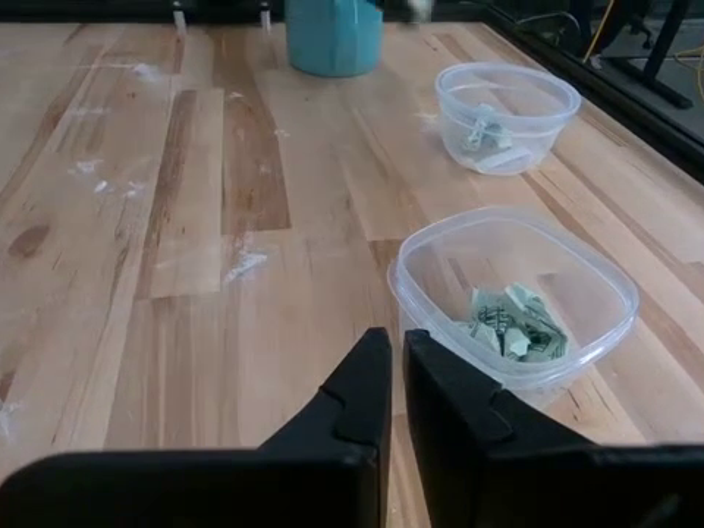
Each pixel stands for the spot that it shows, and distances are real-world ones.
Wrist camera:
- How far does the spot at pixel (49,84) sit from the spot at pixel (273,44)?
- 24.4 cm
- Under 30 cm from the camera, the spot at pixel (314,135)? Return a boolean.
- false
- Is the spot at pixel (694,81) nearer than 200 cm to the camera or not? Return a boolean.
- false
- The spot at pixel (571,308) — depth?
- 25.8 cm
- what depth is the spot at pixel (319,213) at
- 31.4 cm
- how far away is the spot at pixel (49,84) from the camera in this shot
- 44.8 cm
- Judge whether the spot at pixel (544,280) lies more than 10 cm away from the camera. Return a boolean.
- true
